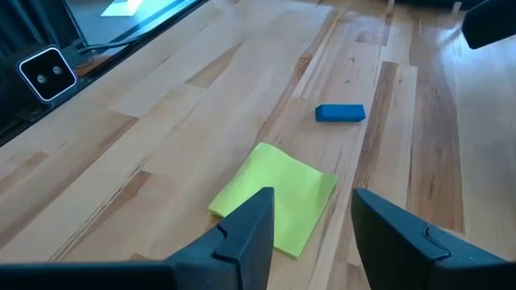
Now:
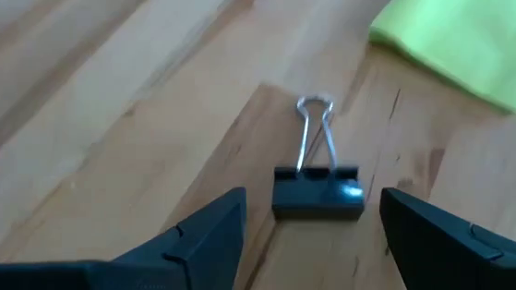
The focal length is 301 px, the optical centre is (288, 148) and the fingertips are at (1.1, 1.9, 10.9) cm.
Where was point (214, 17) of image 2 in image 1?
[107, 205]
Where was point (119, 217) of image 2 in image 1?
out of view
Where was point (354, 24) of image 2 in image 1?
[198, 207]
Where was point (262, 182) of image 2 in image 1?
out of view
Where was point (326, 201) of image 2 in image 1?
out of view
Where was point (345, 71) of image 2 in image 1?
[192, 239]
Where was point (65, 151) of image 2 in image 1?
out of view
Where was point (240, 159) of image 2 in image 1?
out of view
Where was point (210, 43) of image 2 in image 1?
[101, 226]
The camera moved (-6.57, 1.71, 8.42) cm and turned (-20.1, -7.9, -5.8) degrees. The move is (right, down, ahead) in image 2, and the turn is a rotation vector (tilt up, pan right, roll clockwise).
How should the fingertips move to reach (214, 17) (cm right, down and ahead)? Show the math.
Match in image 1: (107, 205)
Lens distortion: small
Corrected for the turn = (107, 205) rotated by (20.1, 7.9, 5.8) degrees = (160, 83)
Parallax in y = 83 - 17 = 66 px
Pixels from centre = 83 - 148 = -65 px
Depth = (focal length · move down - pixels from centre · move ahead) / parallax = (301 · 1.71 - (-65) · 8.42) / 66 = (514.71 - (-547.3)) / 66 = 1062.01 / 66 = 16.1 cm
Right of the camera = (x - centre x) · depth / focal length = (214 - 288) · 16.1 / 301 = -4.0 cm
Down from the camera = (y - centre y) · depth / focal length = (17 - 148) · 16.1 / 301 = -7.0 cm
Offset = (right, down, depth) - fingertips = (-4.0, -7.0, 16.1) - (1.1, 1.9, 10.9) = (-5.1, -8.9, 5.2) cm
Is that point where the fingertips would close? no
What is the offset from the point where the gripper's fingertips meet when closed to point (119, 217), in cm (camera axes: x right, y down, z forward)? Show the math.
Match in image 1: out of view, so can't triangulate
Estimated depth ≈ 11.7 cm
Right of the camera = (x - centre x) · depth / focal length = (119 - 288) · 11.7 / 301 = -6.6 cm
Down from the camera = (y - centre y) · depth / focal length = (217 - 148) · 11.7 / 301 = 2.7 cm
Offset = (right, down, depth) - fingertips = (-6.6, 2.7, 11.7) - (1.1, 1.9, 10.9) = (-7.7, 0.8, 0.8) cm
Is that point where the fingertips would close? no
